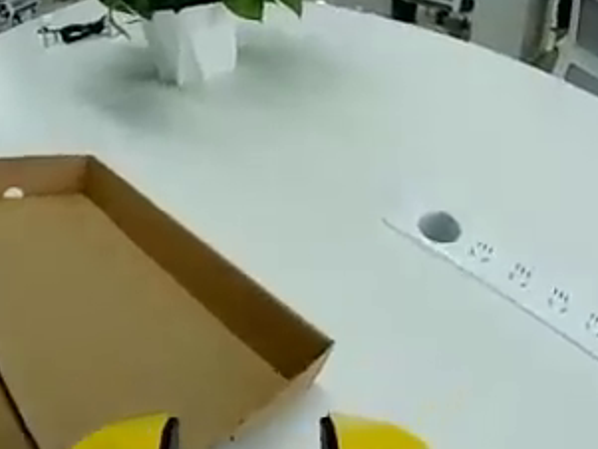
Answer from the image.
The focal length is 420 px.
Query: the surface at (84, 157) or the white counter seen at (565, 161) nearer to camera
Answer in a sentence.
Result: Looking at the surface at (84, 157) and the white counter seen at (565, 161), the camera sits closer to the surface at (84, 157).
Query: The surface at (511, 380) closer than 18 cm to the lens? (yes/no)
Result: No
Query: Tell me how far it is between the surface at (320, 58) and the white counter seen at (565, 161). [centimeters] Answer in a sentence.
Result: The surface at (320, 58) and the white counter seen at (565, 161) are 42.4 cm apart.
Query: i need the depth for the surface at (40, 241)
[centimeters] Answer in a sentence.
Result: Measured from the camera, the surface at (40, 241) is 28.1 cm away.
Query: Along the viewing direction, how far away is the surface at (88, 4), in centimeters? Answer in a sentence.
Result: The range from the camera to the surface at (88, 4) is 123.2 cm.
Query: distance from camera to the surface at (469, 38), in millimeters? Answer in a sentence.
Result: In this image, the depth of the surface at (469, 38) is roughly 2719 mm.
